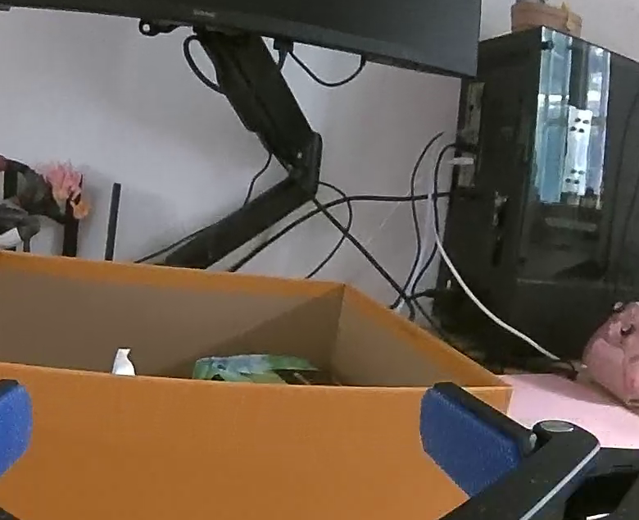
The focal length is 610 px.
the point at <543, 247> distance from viewpoint ... 76.4cm
Distance (the point at <531, 109>, the point at <72, 135>) ... 58.5cm
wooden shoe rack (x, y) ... not found
